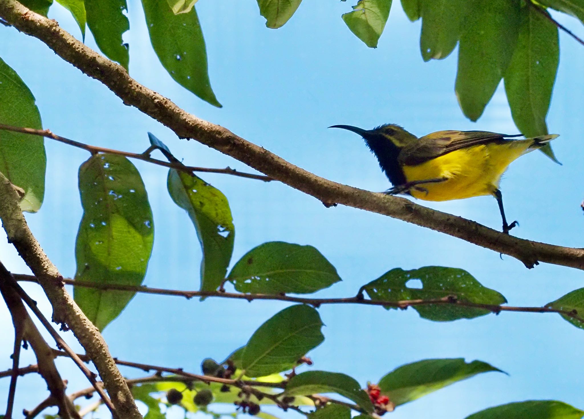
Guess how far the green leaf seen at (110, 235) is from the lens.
Seen from the camera, the green leaf seen at (110, 235) lies at a depth of 31.7 centimetres.
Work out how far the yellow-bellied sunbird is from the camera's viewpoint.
The camera is separated from the yellow-bellied sunbird by 40.8 centimetres.
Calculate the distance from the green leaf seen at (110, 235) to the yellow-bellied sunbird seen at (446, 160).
A string stretched from the green leaf seen at (110, 235) to the yellow-bellied sunbird seen at (446, 160) would measure 18.0 centimetres.
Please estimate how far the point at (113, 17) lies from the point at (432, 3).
The distance of the point at (113, 17) from the point at (432, 3) is about 12.8 centimetres.
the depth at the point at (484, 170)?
The distance between the camera and the point at (484, 170) comes out to 40.7 centimetres.
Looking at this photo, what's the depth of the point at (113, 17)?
Relative to the camera, the point at (113, 17) sits at a depth of 31.8 centimetres.
